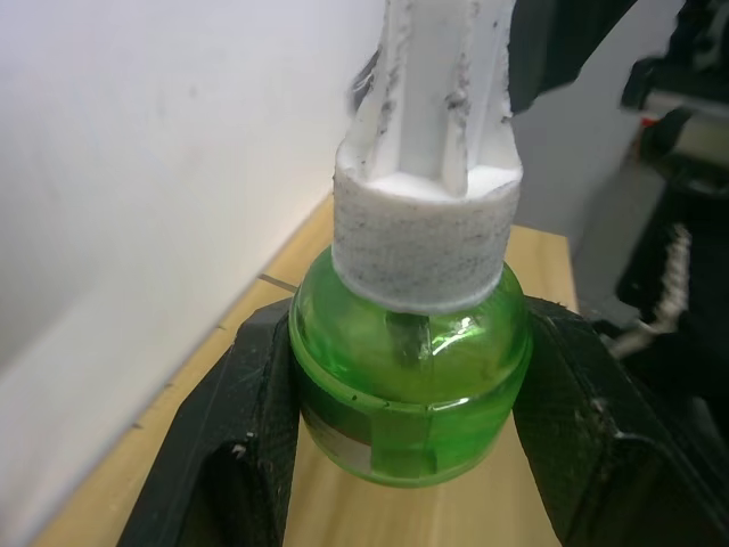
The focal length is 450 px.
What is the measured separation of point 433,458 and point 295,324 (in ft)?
0.100

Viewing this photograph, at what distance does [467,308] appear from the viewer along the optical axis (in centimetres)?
6.2

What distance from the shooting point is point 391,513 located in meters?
0.245

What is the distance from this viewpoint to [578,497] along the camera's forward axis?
0.062 meters

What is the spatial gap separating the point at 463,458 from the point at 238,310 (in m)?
0.313

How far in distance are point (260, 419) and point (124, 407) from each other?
0.803 feet

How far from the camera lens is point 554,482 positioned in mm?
68

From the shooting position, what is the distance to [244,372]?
0.214 feet

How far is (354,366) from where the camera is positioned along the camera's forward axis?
64 millimetres

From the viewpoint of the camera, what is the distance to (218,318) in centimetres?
34.4

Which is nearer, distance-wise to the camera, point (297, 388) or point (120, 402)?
point (297, 388)

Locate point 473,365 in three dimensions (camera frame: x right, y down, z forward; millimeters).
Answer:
(16, 13, 64)

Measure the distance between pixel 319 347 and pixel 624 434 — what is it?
42 mm

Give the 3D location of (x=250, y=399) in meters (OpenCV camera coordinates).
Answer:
(-0.016, 0.017, 0.061)

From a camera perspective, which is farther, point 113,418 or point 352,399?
point 113,418

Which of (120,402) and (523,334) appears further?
(120,402)

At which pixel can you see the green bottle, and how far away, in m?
[410,382], 0.062 m

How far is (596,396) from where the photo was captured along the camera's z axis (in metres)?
0.060
